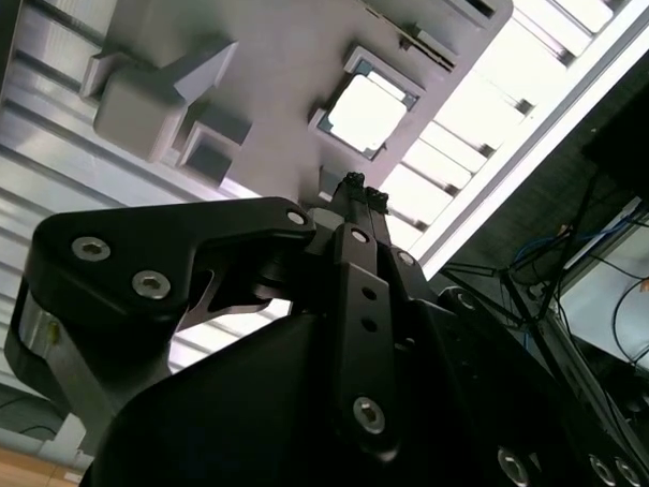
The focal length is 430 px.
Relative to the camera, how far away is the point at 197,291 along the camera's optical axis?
99mm

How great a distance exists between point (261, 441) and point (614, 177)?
133.6 centimetres

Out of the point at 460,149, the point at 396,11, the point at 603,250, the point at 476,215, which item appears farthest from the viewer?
the point at 603,250

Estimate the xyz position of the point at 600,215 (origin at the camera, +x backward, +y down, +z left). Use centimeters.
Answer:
(-125.5, -8.4, -81.9)

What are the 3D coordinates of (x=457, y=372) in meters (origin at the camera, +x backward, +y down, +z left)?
(-0.081, 0.025, -0.025)

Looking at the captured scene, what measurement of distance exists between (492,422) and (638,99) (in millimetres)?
1367

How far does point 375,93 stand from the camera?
28.1 cm

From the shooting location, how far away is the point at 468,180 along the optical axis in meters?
0.339

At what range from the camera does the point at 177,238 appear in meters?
0.087

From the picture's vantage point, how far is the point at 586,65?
0.950ft

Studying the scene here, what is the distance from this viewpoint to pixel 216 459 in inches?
2.19

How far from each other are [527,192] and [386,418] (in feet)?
4.501

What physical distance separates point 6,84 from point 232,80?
0.160 meters

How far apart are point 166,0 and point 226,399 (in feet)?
0.926

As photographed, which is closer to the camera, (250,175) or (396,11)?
(396,11)

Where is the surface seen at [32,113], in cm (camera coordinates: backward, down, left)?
(-31.3, -9.8, 21.9)

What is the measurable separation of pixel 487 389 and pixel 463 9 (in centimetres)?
24.0

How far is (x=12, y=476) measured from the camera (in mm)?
780

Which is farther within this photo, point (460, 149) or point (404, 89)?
point (460, 149)

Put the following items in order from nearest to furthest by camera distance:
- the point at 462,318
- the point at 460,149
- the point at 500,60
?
the point at 462,318 → the point at 500,60 → the point at 460,149

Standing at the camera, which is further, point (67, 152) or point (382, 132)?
point (67, 152)

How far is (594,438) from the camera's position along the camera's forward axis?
86 millimetres

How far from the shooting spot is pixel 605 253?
1217mm
